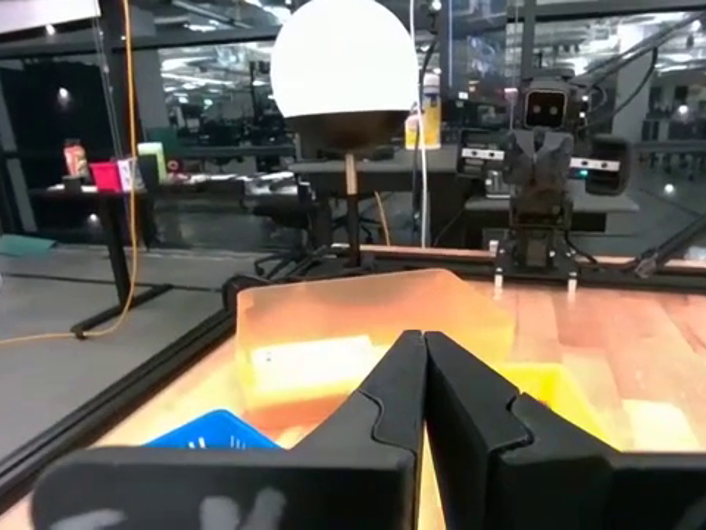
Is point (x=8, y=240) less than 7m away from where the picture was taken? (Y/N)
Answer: Y
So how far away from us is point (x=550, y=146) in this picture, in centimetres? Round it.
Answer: 50cm
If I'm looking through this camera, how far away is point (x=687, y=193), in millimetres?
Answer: 3252mm
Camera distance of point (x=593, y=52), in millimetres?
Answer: 3267mm
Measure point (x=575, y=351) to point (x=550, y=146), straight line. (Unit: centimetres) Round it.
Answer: 23cm
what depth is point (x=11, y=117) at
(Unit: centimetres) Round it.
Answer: 435cm
